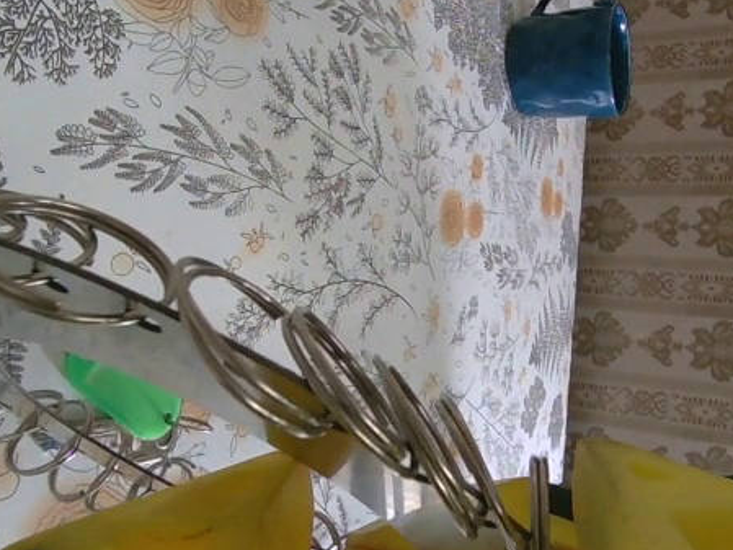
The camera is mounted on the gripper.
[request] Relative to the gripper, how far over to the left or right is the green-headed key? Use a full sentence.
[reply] The lateral offset of the green-headed key from the gripper fingertips is 103 millimeters to the left.
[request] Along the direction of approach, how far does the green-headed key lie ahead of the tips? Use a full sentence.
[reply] The along-axis distance from the fingertips to the green-headed key works out to 97 millimeters.
